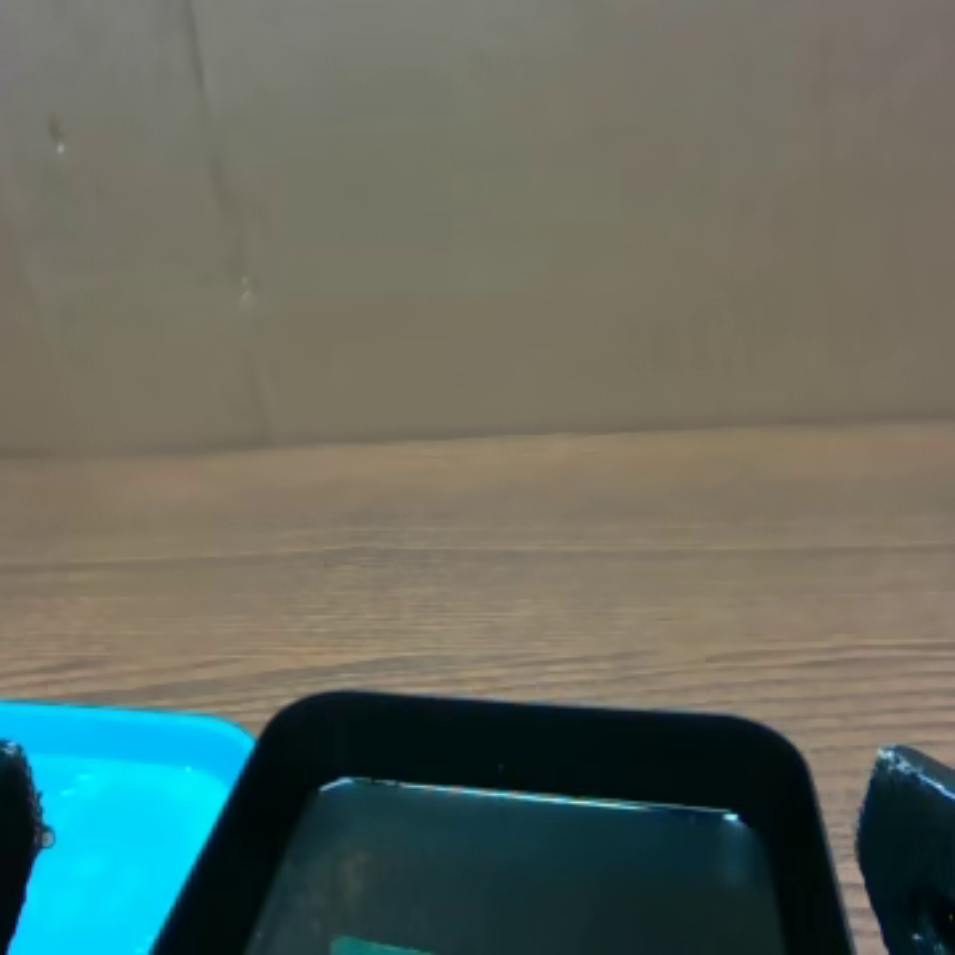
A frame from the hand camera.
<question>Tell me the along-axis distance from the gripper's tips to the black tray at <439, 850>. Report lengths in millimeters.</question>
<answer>Approximately 147 millimeters.</answer>
